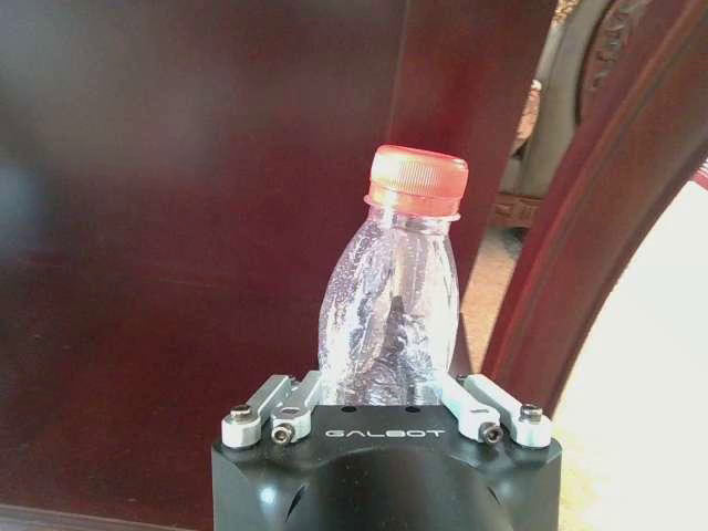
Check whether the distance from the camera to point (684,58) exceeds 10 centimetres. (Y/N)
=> Y
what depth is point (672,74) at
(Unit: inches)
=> 8.9 inches
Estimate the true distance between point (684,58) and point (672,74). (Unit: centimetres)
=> 0.9 centimetres
